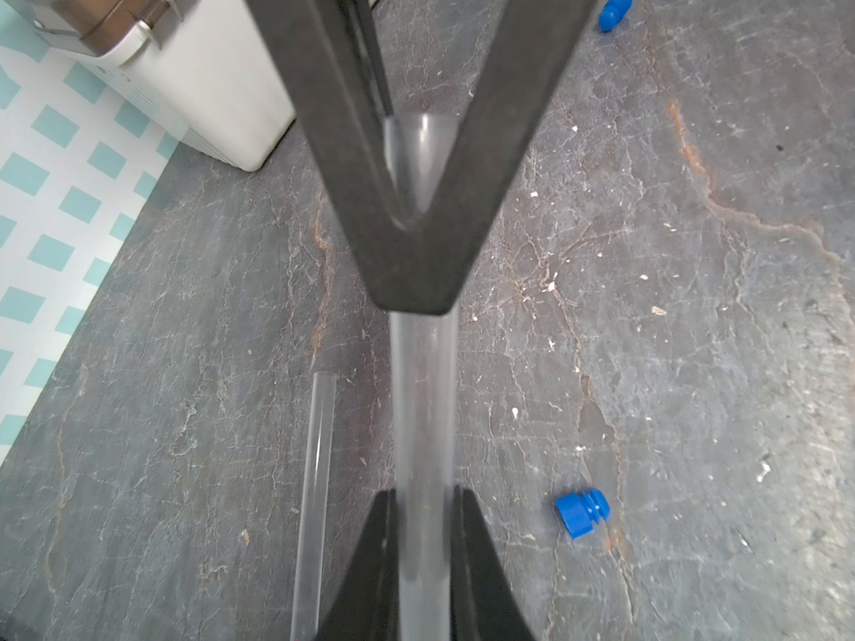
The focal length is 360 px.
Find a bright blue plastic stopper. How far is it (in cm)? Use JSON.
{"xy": [583, 508], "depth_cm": 15.6}
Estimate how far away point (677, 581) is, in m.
0.147
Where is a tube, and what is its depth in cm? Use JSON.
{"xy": [323, 392], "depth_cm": 24.5}
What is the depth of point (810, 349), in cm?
15.7
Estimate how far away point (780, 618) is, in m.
0.133
